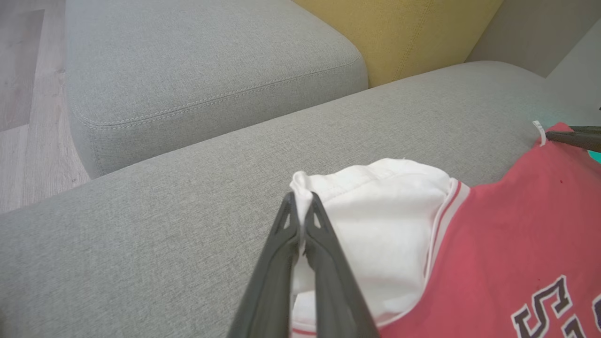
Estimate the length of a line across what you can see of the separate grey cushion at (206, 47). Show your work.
Real size ≈ 51.2 cm
Edge pixels: (67, 93), (311, 14)
Size in the image = √((311 - 67)² + (93 - 14)²) = 256 px
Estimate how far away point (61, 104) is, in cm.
78.0
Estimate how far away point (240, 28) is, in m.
0.429
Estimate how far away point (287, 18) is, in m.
0.496
